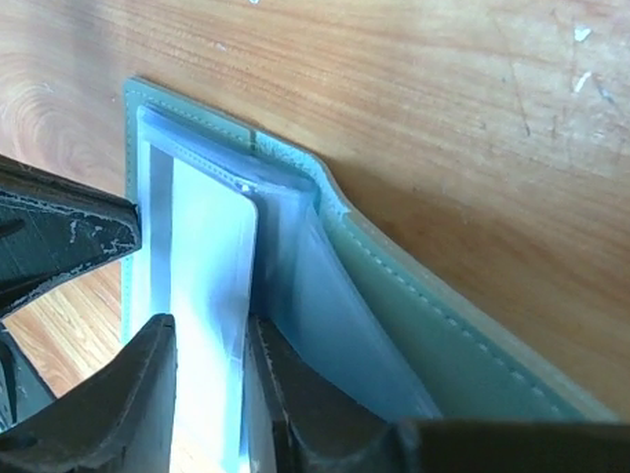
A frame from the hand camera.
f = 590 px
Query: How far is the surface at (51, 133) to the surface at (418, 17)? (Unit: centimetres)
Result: about 17.6 centimeters
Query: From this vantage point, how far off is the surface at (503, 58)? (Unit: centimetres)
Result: about 9.9 centimeters
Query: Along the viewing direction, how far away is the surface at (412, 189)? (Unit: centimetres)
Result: about 11.7 centimeters
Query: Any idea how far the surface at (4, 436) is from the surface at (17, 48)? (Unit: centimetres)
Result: about 21.1 centimeters
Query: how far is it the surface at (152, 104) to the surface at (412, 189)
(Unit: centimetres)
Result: about 8.9 centimeters
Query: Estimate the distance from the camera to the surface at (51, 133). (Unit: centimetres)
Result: about 23.1 centimeters
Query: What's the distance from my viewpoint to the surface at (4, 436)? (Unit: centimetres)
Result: about 6.8 centimeters
